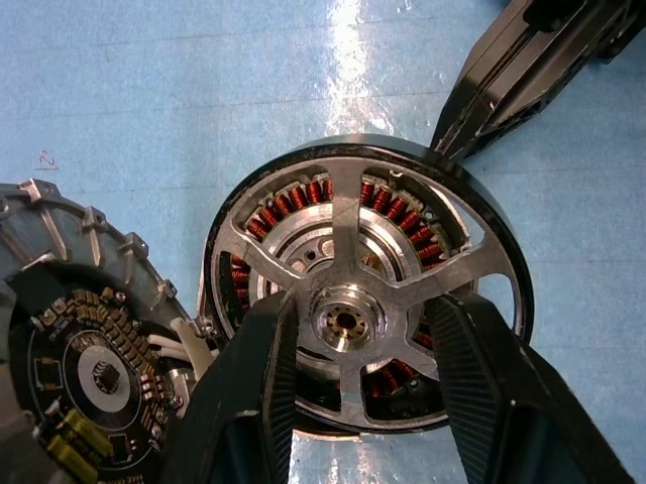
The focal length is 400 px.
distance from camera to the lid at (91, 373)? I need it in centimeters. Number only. 8.8
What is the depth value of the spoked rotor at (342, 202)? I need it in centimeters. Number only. 9.4
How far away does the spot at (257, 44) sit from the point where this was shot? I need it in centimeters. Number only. 20.9
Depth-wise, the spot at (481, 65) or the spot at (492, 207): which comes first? spot at (492, 207)
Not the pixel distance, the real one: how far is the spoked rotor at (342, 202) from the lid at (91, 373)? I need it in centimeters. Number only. 6.9
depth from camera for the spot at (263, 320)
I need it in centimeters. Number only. 8.5
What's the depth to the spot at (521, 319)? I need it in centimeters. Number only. 9.2
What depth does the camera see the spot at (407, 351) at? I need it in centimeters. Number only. 10.3
